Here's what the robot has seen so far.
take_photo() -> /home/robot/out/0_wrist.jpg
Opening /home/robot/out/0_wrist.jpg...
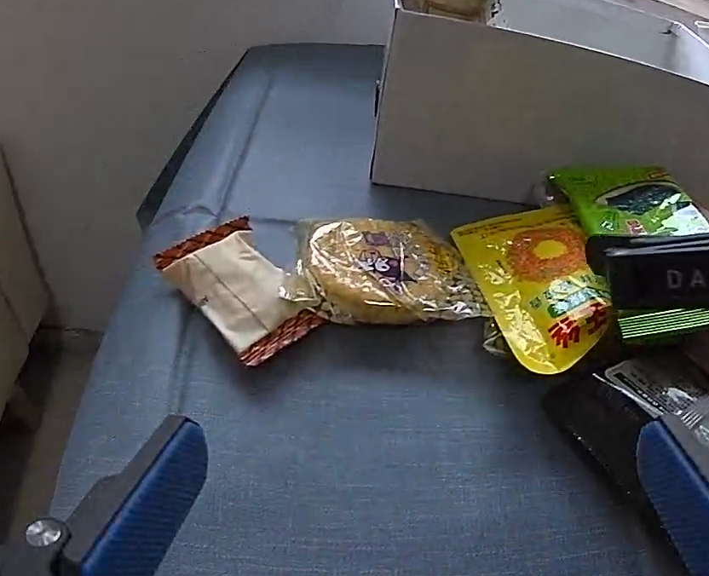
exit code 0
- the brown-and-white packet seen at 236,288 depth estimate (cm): 24.7
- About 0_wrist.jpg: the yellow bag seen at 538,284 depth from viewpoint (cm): 24.8
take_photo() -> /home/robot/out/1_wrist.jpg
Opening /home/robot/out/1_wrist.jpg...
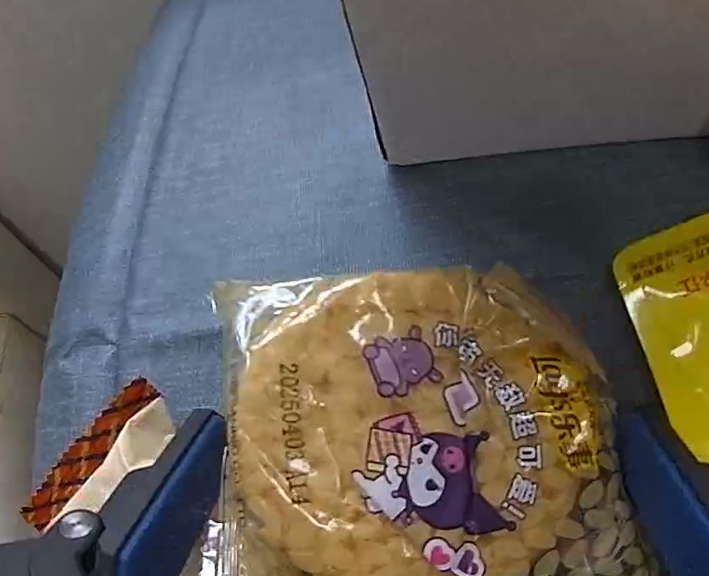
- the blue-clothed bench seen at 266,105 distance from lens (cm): 19.5
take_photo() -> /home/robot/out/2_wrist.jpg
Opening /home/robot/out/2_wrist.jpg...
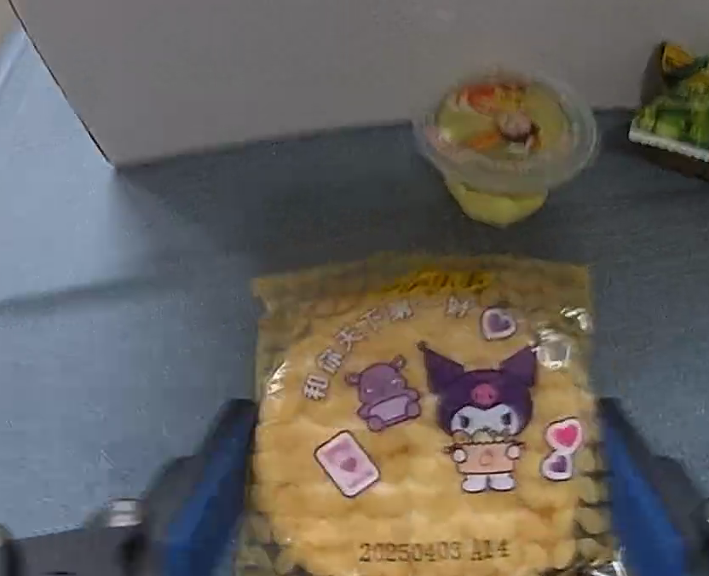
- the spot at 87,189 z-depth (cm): 17.3
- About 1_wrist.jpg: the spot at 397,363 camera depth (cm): 10.3
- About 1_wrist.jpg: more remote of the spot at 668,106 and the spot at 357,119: spot at 357,119
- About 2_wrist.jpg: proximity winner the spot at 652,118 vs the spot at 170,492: spot at 170,492
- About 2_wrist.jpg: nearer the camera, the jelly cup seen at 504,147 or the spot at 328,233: jelly cup seen at 504,147
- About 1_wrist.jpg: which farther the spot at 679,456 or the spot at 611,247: spot at 611,247
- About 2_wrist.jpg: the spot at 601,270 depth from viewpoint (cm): 13.5
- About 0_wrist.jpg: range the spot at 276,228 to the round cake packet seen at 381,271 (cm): 8.3
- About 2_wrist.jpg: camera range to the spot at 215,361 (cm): 13.7
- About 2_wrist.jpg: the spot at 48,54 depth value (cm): 12.5
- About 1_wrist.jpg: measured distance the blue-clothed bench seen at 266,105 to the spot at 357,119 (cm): 4.1
